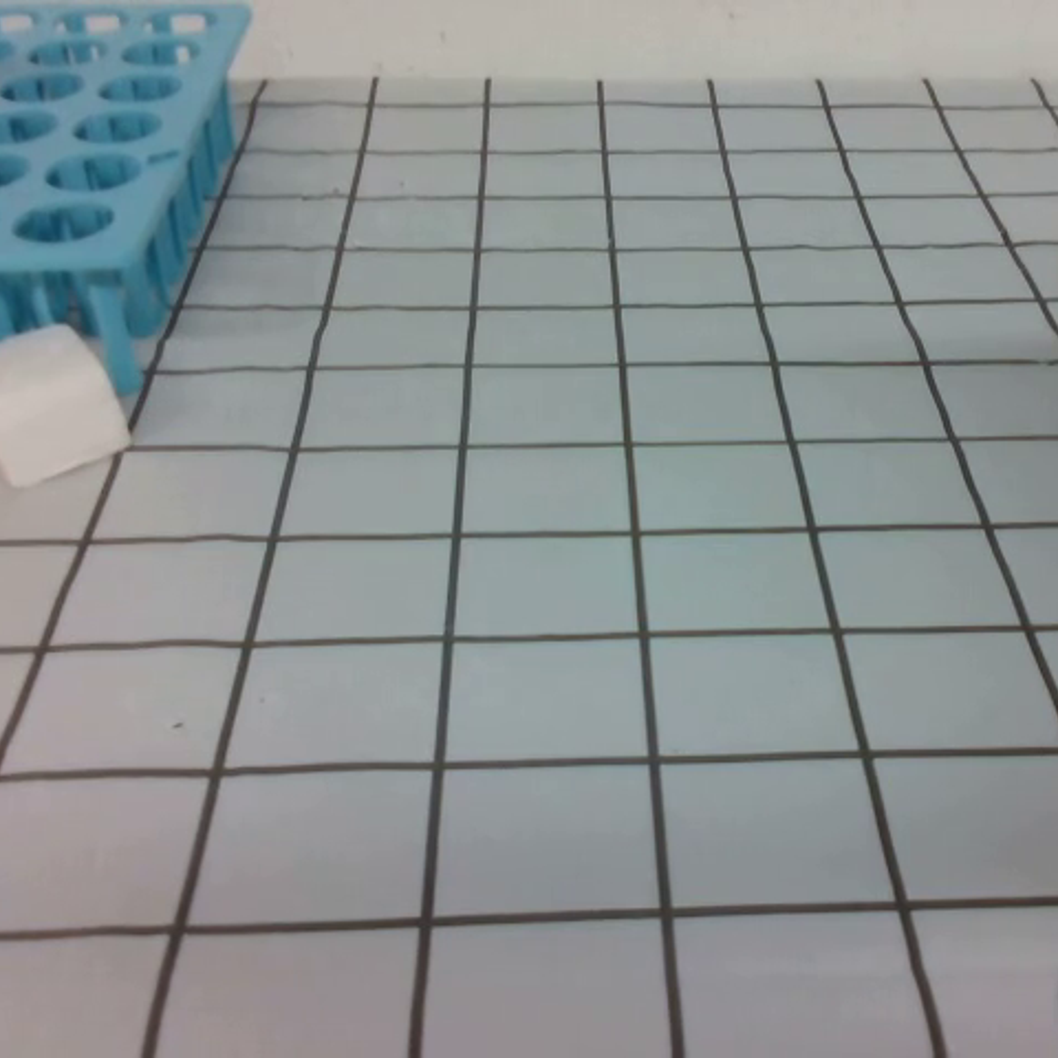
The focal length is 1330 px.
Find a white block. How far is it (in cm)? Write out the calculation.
Position in the image: (36, 391)
Opposite edges: (15, 336), (65, 468)
Size in pixels = √((65 − 15)² + (468 − 336)²) = 141 px
Actual size ≈ 3.8 cm
Distance = focal length × actual size / size in pixels = 1330 × 3.8 / 141 = 35.8 cm
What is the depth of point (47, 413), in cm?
36.2
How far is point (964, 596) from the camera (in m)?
0.354
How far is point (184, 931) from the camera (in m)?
0.271
